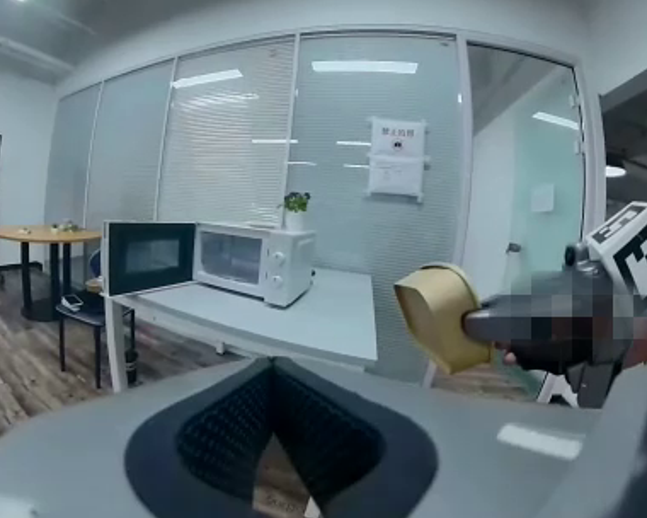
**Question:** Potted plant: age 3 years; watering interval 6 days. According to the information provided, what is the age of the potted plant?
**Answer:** 3 years

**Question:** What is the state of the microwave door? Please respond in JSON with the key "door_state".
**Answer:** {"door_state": "open"}

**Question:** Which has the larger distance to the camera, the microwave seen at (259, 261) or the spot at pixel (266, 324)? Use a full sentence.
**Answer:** From the camera's viewpoint, the farther of the microwave seen at (259, 261) and the spot at pixel (266, 324) is the microwave seen at (259, 261).

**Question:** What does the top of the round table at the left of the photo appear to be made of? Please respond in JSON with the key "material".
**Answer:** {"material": "wood"}

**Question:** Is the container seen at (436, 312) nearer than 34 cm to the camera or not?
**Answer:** Yes

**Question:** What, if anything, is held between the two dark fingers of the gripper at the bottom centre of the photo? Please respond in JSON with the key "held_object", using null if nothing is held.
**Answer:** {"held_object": null}

